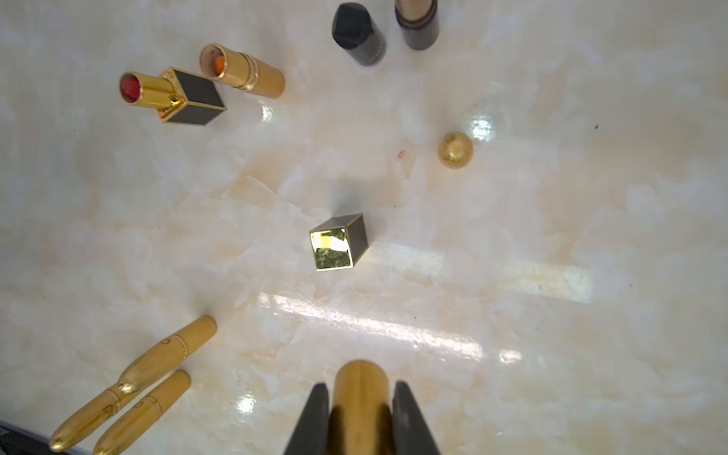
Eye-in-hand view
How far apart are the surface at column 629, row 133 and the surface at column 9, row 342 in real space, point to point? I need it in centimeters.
54.7
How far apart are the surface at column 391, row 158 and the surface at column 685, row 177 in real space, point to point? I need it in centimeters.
15.3
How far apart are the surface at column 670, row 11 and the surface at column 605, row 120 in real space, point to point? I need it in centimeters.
5.2
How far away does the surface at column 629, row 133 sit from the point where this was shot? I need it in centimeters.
17.3
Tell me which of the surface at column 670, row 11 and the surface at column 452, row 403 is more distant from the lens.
surface at column 452, row 403
